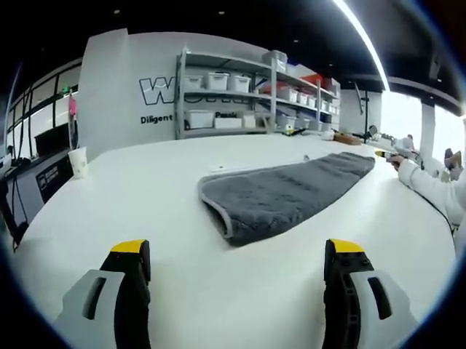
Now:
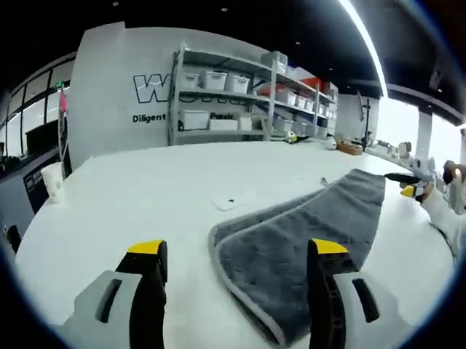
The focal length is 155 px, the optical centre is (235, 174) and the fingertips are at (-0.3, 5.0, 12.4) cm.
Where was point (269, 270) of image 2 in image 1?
[236, 197]
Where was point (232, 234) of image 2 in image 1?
[215, 180]
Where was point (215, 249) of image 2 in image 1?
[201, 186]
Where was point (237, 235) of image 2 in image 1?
[219, 180]
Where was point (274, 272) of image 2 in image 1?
[240, 197]
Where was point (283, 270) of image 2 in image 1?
[247, 197]
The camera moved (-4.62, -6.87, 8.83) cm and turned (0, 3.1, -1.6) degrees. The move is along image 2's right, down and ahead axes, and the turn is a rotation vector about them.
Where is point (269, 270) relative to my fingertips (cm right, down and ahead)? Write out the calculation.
In image 1: (236, 197)
Lens distortion: too large to triangulate
Depth by eye ≈ 13.5 cm
Right of the camera ≈ 3.5 cm
Down from the camera ≈ 10.0 cm
From the fingertips = (right, down, depth) − fingertips = (3.5, 10.0, 13.5) − (-0.3, 5.0, 12.4) = (3.8, 5.0, 1.1) cm
Would closing now pinch that exact spot? no
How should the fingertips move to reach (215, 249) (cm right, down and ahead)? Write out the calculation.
In image 1: (201, 186)
Lens distortion: too large to triangulate
Depth by eye ≈ 16.1 cm
Right of the camera ≈ -2.4 cm
Down from the camera ≈ 8.6 cm
From the fingertips = (right, down, depth) − fingertips = (-2.4, 8.6, 16.1) − (-0.3, 5.0, 12.4) = (-2.1, 3.6, 3.7) cm
Would closing now pinch that exact spot? no
